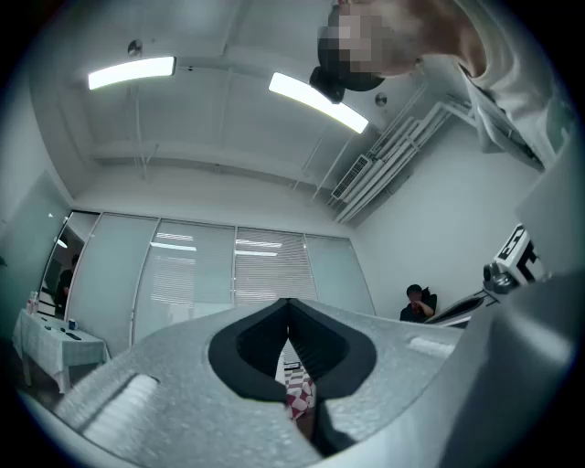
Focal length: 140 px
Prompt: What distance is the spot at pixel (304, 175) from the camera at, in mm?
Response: 2551

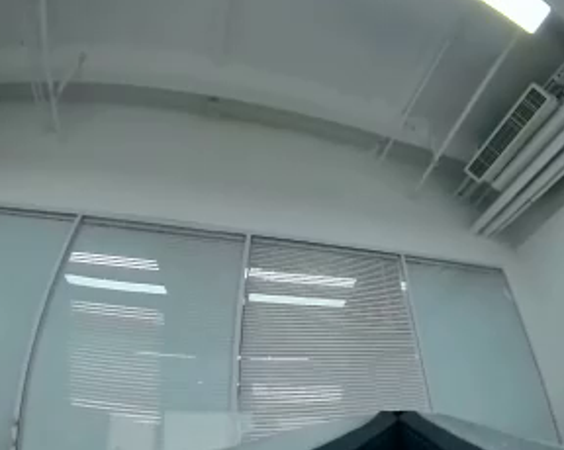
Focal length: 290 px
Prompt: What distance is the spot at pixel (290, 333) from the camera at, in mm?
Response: 1630

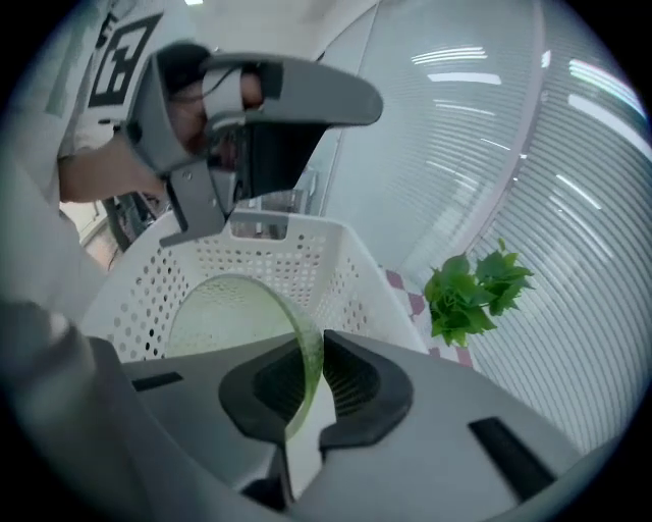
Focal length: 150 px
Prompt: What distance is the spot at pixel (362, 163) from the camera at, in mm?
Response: 830

